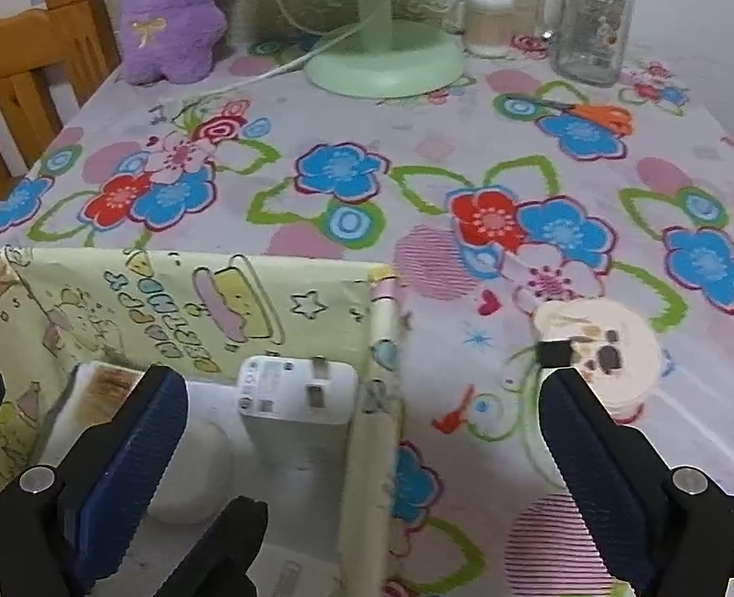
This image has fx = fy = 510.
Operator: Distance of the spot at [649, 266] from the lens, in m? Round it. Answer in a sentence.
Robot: The spot at [649, 266] lies at roughly 0.30 m from the camera.
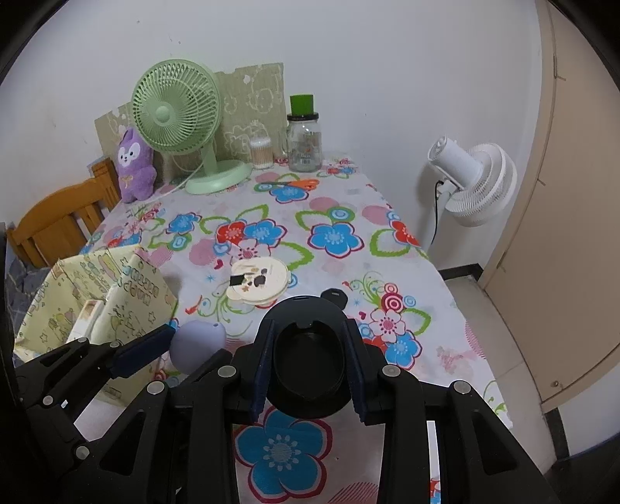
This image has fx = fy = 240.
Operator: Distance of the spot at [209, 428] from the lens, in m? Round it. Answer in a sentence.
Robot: The spot at [209, 428] lies at roughly 0.05 m from the camera.
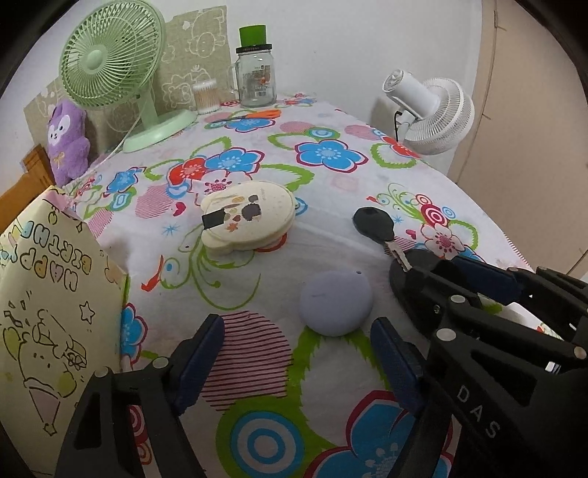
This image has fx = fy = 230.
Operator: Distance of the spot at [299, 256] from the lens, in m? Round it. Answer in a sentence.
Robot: The spot at [299, 256] lies at roughly 0.15 m from the camera.
